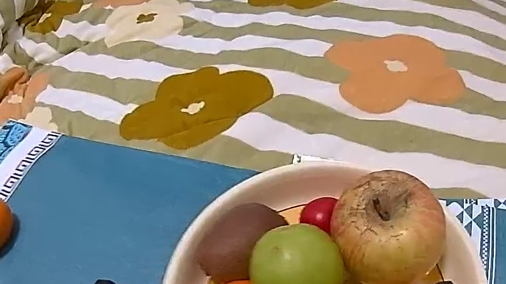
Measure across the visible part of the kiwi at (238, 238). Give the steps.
True span: about 5.9 cm
Edge pixels: (210, 277), (263, 204)
Span in the image = sqrt((263 - 210)^2 + (277 - 204)^2) = 90 px
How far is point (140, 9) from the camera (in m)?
1.001
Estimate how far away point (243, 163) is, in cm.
56.8
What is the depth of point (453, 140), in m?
0.568
